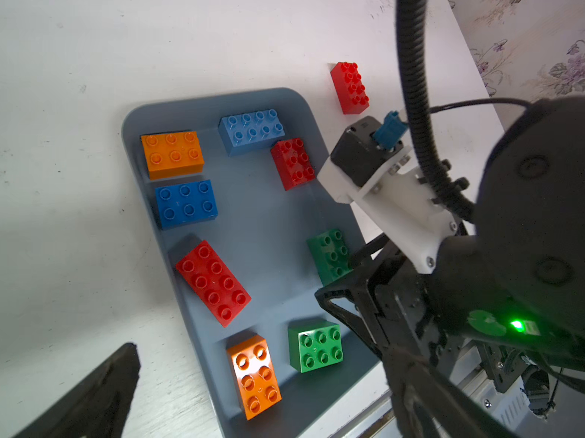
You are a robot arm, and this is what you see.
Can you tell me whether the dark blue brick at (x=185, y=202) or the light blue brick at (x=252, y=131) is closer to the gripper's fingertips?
The dark blue brick.
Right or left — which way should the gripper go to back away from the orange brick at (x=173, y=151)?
Right.
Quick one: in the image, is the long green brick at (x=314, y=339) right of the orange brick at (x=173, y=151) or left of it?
Right.
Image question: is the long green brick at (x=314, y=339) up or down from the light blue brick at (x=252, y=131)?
Down.
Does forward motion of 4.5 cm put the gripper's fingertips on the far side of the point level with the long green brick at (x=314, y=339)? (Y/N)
N.
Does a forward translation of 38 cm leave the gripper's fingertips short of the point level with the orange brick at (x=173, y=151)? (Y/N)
N.
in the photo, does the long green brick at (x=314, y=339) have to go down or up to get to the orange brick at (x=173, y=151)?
Up.
